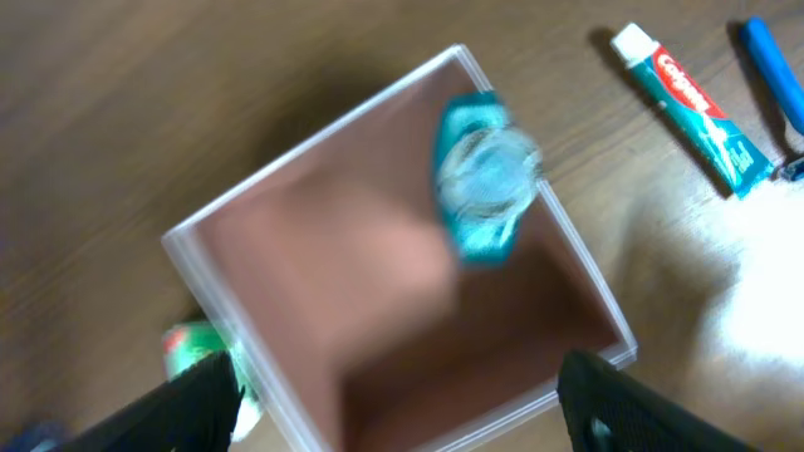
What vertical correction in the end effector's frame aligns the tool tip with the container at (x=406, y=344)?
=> down: 15.1 cm
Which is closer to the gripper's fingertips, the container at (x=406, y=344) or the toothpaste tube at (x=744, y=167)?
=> container
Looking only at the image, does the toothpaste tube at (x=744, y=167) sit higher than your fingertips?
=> yes
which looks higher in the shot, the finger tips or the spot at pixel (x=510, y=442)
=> the finger tips
